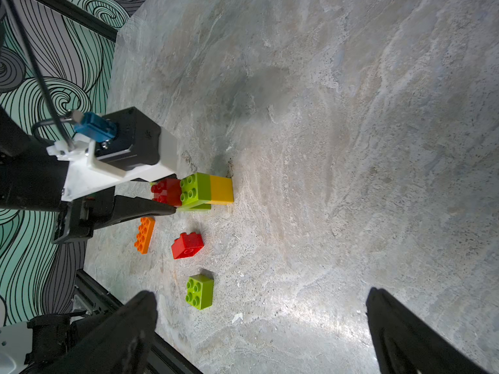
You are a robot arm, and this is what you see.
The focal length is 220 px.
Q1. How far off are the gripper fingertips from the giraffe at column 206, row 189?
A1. That's about 7.2 inches.

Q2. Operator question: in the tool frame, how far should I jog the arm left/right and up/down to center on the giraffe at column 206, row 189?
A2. It's 2.5 inches to the left and 1.7 inches down.

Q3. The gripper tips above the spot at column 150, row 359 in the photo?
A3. Yes.

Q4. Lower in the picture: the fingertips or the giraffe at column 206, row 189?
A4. The fingertips are lower in the picture.

